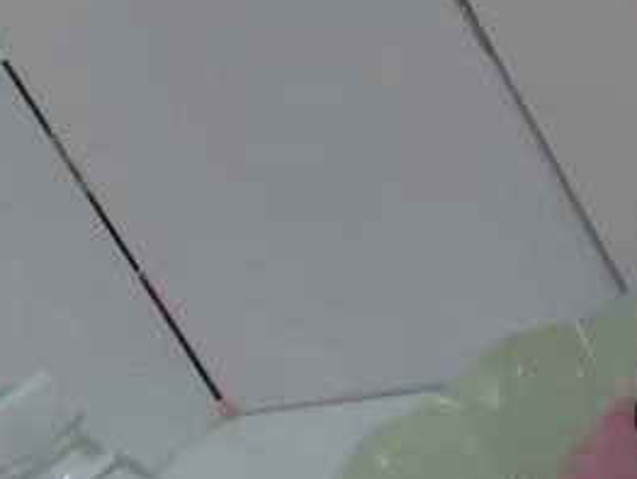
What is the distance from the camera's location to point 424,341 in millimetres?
810

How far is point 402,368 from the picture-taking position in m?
0.837

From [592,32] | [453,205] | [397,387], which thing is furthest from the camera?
[397,387]

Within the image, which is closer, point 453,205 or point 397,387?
point 453,205

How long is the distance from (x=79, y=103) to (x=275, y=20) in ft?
0.721

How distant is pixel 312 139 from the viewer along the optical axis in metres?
0.780

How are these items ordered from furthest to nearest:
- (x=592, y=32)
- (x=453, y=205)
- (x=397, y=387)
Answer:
(x=397, y=387) → (x=453, y=205) → (x=592, y=32)

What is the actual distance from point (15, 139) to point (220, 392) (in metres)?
0.220

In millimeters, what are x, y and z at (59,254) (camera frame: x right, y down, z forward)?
(-171, 10, 963)

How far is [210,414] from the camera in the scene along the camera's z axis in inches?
39.63

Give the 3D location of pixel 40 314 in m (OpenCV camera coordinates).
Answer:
(-0.181, 0.049, 0.951)

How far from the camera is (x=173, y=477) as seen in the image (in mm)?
953

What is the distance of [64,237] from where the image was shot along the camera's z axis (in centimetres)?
96.7

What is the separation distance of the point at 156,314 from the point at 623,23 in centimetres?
48.0

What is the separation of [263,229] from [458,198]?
170 mm

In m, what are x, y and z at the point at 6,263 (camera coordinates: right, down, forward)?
(-0.202, 0.016, 0.943)

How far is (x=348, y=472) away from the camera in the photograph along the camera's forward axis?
60.6 centimetres

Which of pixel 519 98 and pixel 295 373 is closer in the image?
pixel 519 98

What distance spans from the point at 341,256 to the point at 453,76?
0.169 metres

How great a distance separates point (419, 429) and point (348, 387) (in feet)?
0.895

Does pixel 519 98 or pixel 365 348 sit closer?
pixel 519 98

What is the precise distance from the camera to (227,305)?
3.070 feet

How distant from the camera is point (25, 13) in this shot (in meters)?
0.911
